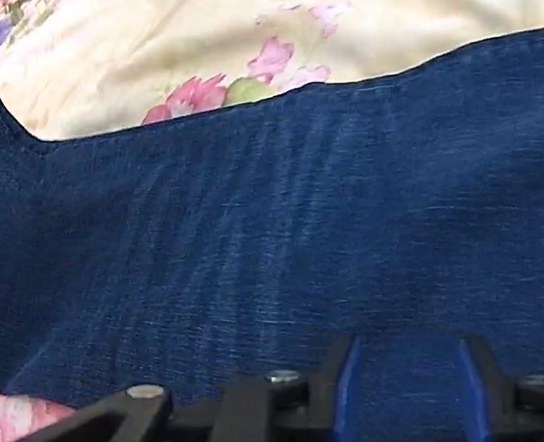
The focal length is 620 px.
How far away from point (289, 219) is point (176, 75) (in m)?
0.192

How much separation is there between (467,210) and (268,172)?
11.4 cm

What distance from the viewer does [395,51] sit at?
32.3cm

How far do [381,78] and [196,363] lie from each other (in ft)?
0.553

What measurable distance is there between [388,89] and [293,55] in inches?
3.46

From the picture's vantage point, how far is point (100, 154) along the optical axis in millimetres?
417

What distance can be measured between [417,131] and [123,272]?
0.562ft

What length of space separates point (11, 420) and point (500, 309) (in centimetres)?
27.0

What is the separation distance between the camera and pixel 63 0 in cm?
68.7

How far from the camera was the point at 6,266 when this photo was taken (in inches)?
14.16

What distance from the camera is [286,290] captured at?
26.8 cm

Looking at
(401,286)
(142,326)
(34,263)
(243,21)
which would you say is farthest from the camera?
(243,21)

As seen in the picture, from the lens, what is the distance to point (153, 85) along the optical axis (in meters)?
0.444

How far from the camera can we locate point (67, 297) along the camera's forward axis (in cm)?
35.0

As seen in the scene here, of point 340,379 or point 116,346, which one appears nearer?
point 340,379

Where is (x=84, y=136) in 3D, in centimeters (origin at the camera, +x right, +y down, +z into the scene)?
(-14.1, -6.1, 45.5)

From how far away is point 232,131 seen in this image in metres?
0.354

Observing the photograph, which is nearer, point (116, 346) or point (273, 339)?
point (273, 339)

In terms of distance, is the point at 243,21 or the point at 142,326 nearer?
the point at 142,326

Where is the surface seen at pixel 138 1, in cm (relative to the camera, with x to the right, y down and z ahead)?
(-12.9, -19.8, 55.2)

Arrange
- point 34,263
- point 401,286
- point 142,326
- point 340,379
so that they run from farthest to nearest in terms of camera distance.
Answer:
point 34,263 → point 142,326 → point 401,286 → point 340,379

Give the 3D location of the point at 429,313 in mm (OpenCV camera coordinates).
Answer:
(57, 34, 225)

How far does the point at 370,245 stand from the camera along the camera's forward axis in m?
0.255
